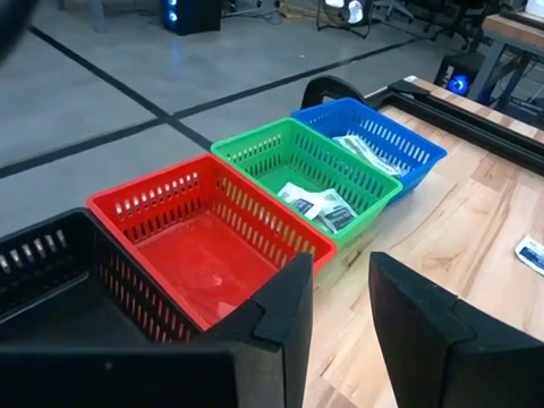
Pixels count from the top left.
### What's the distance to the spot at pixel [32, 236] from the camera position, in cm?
25.4 centimeters

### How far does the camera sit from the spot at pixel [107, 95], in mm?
2295 millimeters

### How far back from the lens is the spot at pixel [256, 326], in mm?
63 millimeters

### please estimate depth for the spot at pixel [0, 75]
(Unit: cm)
230.8 centimeters

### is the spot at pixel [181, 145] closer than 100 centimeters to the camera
no

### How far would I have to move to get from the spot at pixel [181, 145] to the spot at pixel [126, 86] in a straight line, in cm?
75.6 centimeters

